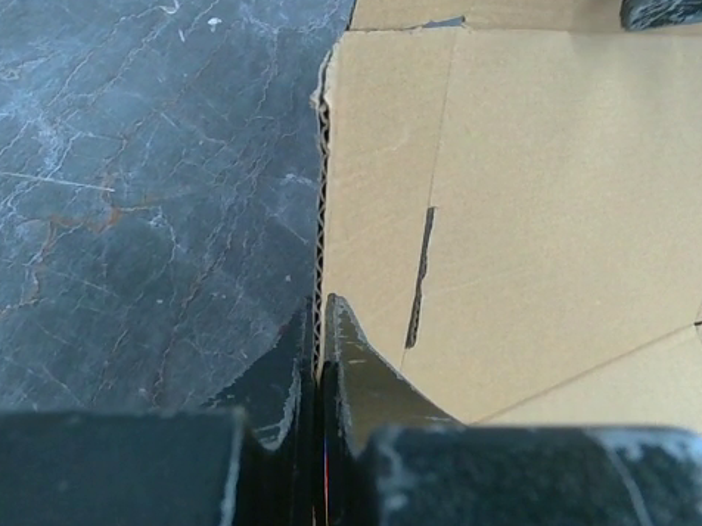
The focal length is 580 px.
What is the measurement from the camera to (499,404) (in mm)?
278

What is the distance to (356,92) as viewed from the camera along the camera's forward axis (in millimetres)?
145

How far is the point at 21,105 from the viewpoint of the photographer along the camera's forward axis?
0.258m

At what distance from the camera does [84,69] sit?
27.7 cm

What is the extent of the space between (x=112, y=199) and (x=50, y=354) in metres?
0.074

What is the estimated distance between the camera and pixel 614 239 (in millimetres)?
273

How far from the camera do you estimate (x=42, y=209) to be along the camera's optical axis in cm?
24.7

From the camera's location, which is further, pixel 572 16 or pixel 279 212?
pixel 279 212

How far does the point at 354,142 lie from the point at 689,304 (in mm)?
283

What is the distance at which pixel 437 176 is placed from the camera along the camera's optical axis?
0.618ft

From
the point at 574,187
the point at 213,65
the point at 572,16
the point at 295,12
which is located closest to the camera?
the point at 572,16

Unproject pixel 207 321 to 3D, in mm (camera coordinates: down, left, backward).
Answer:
(27, 65, -262)

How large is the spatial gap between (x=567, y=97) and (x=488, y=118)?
1.63 inches

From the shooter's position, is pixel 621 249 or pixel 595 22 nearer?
pixel 595 22

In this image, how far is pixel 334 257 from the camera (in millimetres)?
161

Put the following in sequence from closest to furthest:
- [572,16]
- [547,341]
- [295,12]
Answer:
[572,16], [547,341], [295,12]

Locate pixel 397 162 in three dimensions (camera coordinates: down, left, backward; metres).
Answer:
(-0.030, -0.014, -0.170)

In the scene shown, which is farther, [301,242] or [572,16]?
[301,242]

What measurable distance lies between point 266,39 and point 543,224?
19.6 centimetres

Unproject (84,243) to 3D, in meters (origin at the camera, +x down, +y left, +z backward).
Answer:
(-0.008, 0.118, -0.250)

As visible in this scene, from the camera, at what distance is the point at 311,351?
0.353 ft

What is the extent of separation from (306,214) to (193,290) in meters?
0.073

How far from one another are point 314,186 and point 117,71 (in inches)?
4.60
